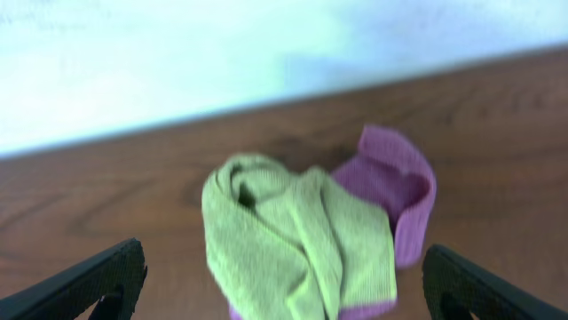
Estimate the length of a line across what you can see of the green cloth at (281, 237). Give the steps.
True size ~ 14.3 cm
Edge pixels: (205, 237), (391, 237)
Size in pixels = 391 - 205 = 186 px
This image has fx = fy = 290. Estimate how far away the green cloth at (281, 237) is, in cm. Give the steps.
Distance from the camera = focal length * true size / size in pixels = 290 * 14.3 / 186 = 22.3 cm
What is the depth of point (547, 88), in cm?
28.2
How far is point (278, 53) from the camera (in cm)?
29.2
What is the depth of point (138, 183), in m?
0.33
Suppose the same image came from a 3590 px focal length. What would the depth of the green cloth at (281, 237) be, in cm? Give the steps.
Distance from the camera = focal length * true size / size in pixels = 3590 * 14.3 / 186 = 276.0 cm
